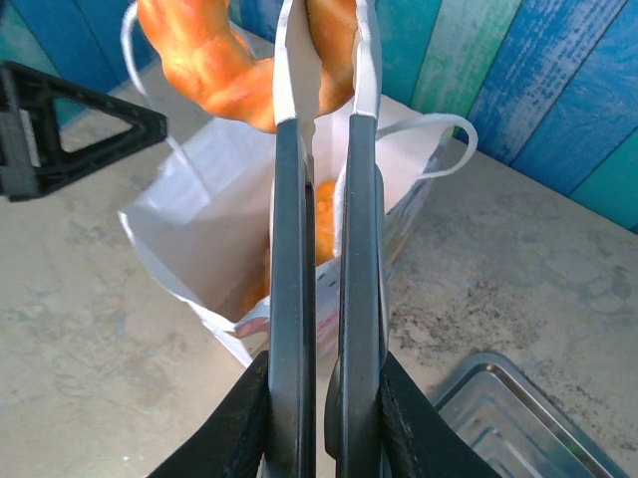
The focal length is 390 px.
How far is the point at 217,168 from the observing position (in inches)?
11.72

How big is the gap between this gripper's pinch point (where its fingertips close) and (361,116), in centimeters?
6.4

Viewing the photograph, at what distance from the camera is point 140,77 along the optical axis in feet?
2.268

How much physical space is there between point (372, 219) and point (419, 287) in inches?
17.27

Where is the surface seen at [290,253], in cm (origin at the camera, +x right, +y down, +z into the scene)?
(-0.6, 0.4, 8.5)

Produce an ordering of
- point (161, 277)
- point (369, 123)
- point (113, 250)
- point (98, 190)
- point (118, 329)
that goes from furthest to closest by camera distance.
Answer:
point (98, 190)
point (113, 250)
point (118, 329)
point (161, 277)
point (369, 123)

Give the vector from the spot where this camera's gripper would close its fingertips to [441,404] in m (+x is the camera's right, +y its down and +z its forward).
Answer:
(0.135, 0.155, 0.338)

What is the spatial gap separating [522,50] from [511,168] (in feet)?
0.608

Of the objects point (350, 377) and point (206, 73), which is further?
point (206, 73)

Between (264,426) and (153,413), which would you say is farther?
(153,413)

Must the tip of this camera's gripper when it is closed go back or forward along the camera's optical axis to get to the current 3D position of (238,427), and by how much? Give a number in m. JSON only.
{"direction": "back", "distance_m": 0.035}

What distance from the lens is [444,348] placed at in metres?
0.468

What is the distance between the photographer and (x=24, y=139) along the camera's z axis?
0.189 m

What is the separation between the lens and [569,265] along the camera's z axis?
52.0 centimetres

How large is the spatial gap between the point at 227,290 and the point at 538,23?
0.473 metres

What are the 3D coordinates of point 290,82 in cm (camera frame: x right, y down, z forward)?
(-0.8, -4.5, 11.3)

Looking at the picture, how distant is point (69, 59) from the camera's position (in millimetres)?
633

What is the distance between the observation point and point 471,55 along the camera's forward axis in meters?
0.532

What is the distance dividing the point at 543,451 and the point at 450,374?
0.120 meters

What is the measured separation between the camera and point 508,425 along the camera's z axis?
0.427 m

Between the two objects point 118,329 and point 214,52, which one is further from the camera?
point 118,329

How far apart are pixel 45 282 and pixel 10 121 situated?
39.8 cm

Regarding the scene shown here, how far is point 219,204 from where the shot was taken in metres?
0.316

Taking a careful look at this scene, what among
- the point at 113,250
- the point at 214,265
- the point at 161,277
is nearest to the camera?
the point at 161,277

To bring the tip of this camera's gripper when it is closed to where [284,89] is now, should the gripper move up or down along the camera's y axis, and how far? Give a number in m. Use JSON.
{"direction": "up", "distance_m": 0.075}

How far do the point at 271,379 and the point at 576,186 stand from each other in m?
0.636

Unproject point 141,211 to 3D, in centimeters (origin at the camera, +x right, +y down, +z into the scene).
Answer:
(-11.7, -1.7, 25.5)
